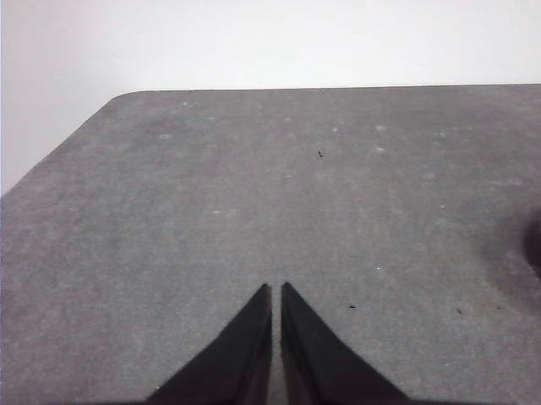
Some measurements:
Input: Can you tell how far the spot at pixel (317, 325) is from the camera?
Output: ~9.3 cm
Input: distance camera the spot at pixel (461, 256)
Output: ~31.5 cm
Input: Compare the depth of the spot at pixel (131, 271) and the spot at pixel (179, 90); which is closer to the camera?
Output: the spot at pixel (131, 271)
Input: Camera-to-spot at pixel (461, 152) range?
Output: ~47.7 cm
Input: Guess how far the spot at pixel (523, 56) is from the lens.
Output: ~68.4 cm
